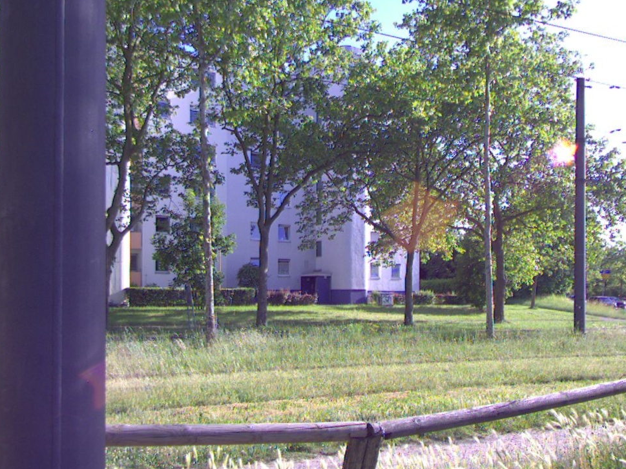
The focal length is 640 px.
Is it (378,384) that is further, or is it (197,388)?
(378,384)

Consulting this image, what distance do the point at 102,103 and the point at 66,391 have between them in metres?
6.46

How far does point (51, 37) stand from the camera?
74.5 inches

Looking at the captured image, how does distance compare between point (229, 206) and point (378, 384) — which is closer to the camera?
point (378, 384)

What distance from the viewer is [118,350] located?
37.8ft

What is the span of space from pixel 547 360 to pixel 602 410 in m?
4.27

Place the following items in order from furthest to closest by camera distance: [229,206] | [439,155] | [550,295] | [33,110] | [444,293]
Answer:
[550,295] > [444,293] > [229,206] > [439,155] > [33,110]

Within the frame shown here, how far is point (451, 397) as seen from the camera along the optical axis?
773 centimetres

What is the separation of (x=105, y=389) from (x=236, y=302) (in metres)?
30.8

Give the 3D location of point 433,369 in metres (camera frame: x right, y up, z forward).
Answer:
(1.95, -2.11, 10.21)

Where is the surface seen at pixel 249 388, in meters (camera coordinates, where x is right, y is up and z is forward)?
(-0.86, -1.98, 8.36)

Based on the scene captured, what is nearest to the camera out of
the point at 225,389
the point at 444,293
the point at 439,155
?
the point at 225,389

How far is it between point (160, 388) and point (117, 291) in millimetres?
33965

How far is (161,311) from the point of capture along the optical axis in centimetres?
3103

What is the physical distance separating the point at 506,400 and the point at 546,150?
2190 cm

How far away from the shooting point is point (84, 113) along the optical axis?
1918 millimetres

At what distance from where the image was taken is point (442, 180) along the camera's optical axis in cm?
3430

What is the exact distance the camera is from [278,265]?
174 feet

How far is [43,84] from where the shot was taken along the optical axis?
1.83 metres

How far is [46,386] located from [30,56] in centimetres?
699

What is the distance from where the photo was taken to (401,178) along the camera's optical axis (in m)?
36.6

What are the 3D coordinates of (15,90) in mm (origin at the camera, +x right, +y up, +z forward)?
(-845, 390, 1831)

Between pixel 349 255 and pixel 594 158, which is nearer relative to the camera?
pixel 594 158
